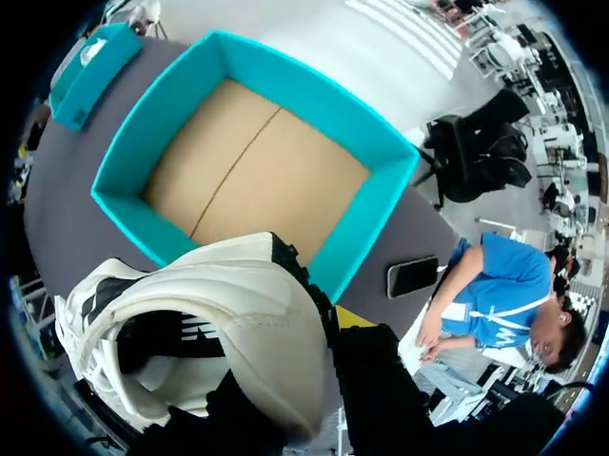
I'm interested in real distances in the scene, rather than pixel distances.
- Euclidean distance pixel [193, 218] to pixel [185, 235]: 0.032 meters
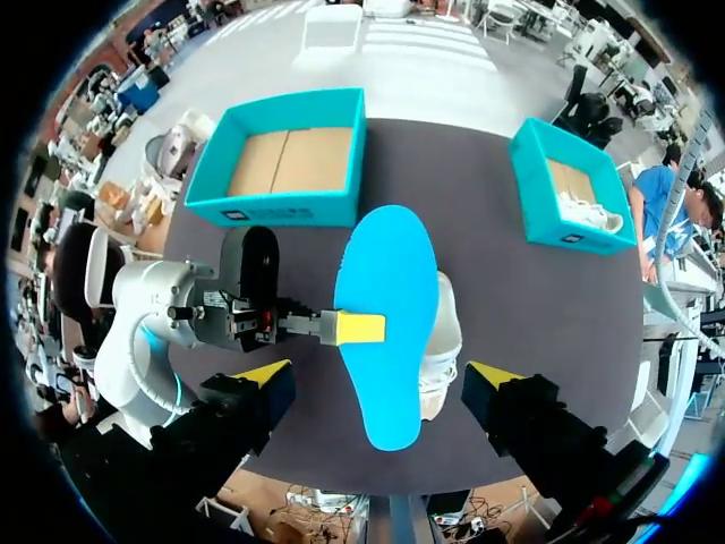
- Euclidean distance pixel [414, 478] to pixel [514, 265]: 0.558 meters
